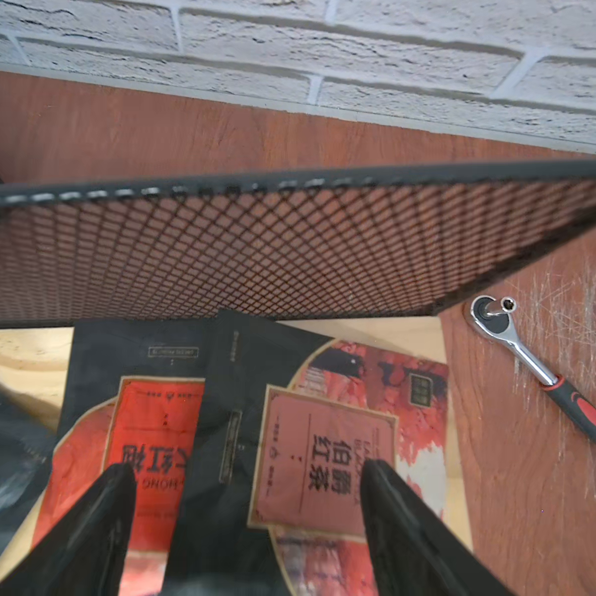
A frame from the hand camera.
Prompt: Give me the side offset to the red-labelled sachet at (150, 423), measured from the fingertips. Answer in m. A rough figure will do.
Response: 0.04 m to the left.

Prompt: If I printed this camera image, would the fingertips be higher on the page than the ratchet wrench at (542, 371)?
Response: No.

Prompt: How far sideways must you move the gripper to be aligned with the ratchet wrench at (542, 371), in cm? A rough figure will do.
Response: 24 cm to the right.

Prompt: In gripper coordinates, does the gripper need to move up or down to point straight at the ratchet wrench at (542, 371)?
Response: Down.

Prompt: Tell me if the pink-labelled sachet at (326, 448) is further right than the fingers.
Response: Yes.

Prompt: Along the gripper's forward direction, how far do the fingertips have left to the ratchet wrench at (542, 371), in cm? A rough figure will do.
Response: 16 cm.

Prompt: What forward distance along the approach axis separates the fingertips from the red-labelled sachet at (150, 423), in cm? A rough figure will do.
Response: 3 cm.

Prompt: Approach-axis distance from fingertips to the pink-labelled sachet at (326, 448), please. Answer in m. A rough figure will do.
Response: 0.02 m.

